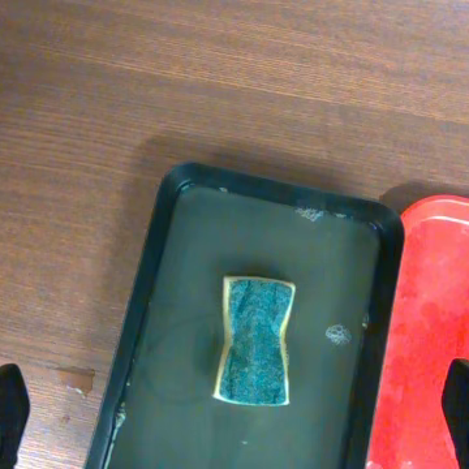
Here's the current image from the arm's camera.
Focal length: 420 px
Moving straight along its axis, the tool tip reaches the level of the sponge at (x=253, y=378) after 158 millimeters.
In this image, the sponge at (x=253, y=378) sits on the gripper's right.
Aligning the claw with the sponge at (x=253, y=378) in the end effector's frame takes 12 millimeters to the right and 155 millimeters down.
